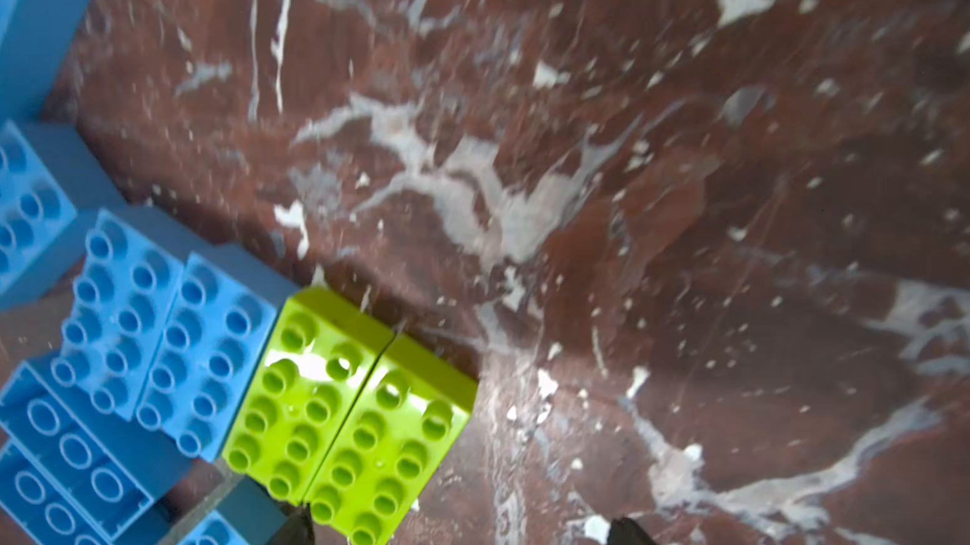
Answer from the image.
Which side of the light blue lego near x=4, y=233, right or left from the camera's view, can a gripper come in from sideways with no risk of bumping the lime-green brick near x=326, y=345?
left
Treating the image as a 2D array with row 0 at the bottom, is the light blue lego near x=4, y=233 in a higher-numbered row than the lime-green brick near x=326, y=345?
yes
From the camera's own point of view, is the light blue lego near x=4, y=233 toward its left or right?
left
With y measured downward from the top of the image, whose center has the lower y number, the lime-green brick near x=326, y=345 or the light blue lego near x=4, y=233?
the light blue lego
